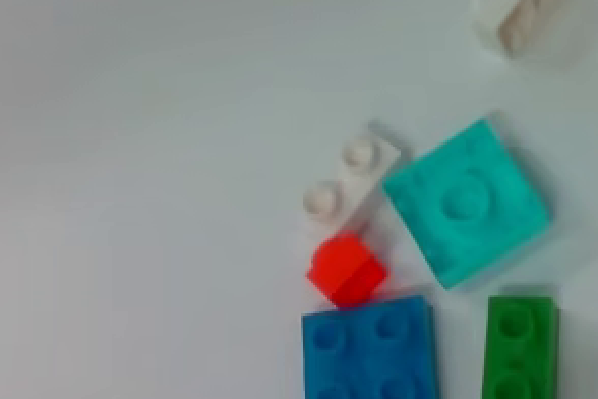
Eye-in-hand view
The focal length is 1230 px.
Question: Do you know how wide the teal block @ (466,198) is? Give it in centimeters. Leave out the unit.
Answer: 3.3

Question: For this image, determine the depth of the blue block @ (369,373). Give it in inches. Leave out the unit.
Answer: 11.6

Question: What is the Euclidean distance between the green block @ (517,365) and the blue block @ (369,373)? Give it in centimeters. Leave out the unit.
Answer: 3.6

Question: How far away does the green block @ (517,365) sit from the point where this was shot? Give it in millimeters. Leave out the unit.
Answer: 285

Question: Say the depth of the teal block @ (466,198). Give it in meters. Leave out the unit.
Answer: 0.308

